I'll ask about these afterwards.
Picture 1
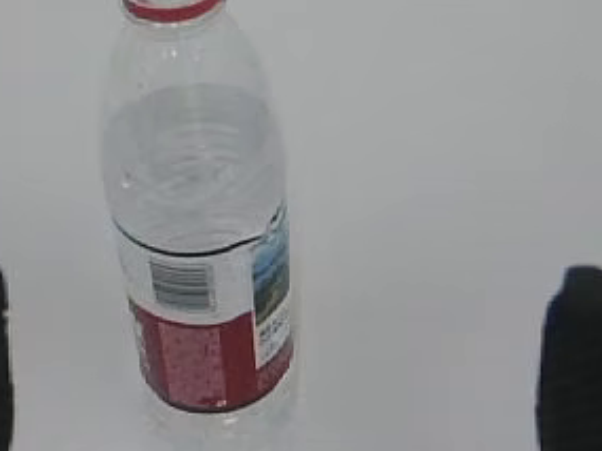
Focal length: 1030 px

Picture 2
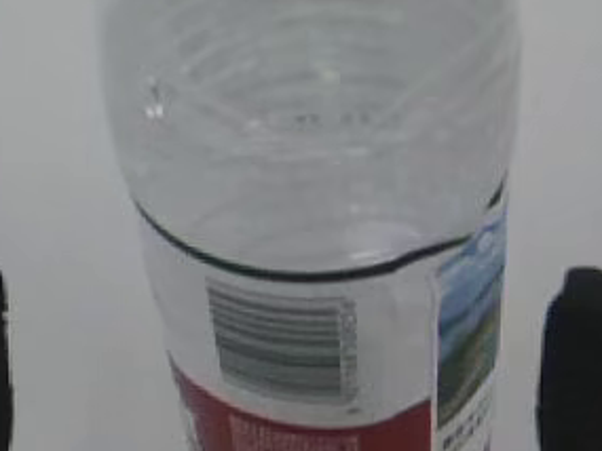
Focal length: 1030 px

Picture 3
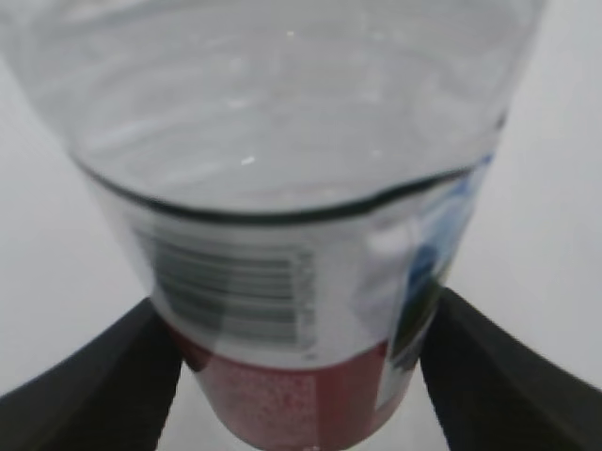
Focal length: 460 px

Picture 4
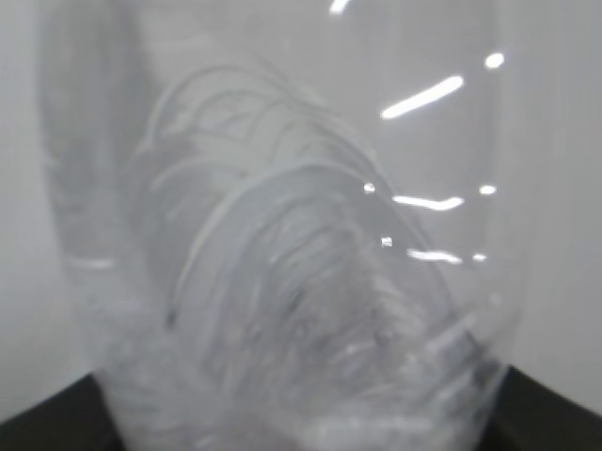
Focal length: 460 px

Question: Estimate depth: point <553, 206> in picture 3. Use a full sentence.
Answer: In camera coordinates, point <553, 206> in picture 3 has a depth of 21.0 cm.

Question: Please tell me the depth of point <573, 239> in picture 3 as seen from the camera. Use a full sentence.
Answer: Point <573, 239> in picture 3 has a depth from the camera of 19.7 cm.

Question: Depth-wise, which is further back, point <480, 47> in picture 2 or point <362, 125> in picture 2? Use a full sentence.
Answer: Given point <480, 47> in picture 2 and point <362, 125> in picture 2, the farther one from the lens is point <480, 47> in picture 2.

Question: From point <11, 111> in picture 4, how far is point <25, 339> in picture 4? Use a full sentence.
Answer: The segment joining point <11, 111> in picture 4 and point <25, 339> in picture 4 has a length of 18.4 cm.

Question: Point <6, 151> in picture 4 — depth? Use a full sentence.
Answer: The distance between the lens and point <6, 151> in picture 4 is 33.8 cm.

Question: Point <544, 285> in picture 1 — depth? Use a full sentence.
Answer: As far as I can tell, point <544, 285> in picture 1 is 50.6 cm from the camera.

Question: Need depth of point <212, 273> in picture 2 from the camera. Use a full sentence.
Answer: From where the picture was taken, point <212, 273> in picture 2 is about 15.7 cm away.

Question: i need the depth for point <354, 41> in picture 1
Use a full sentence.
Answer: The camera is separated from point <354, 41> in picture 1 by 64.9 cm.

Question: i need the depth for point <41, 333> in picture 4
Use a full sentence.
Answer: Point <41, 333> in picture 4 has a depth from the camera of 28.5 cm.

